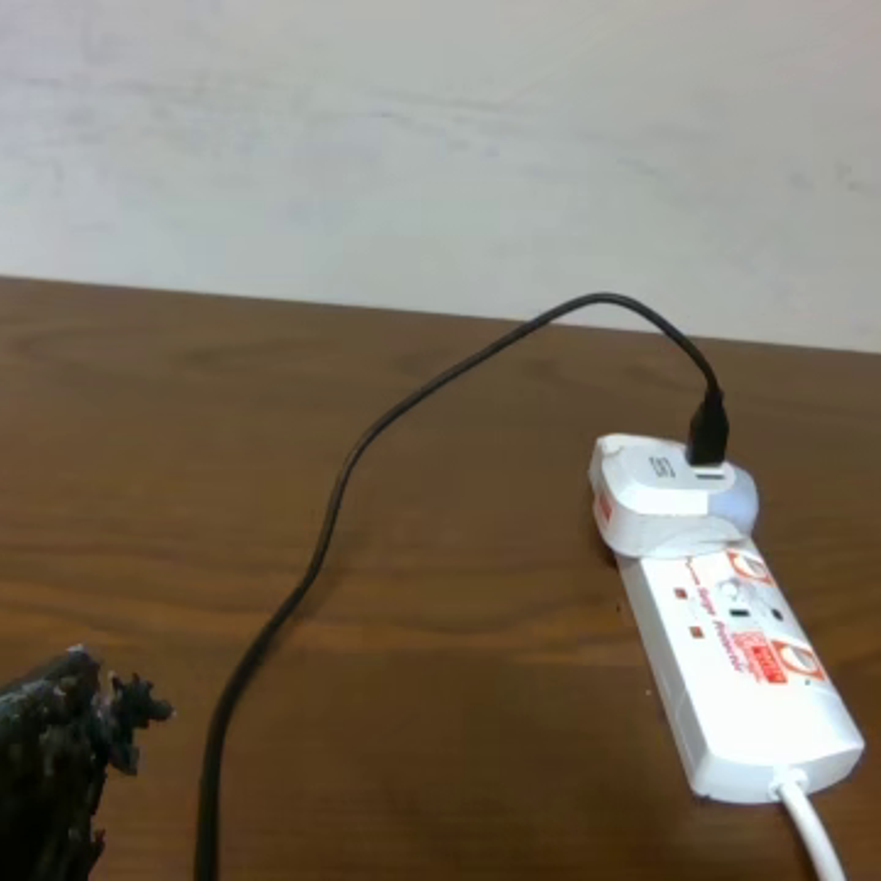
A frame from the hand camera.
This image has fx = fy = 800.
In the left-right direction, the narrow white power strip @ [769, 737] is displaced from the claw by 95 millimeters to the right.
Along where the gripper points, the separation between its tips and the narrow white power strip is 135 millimeters.
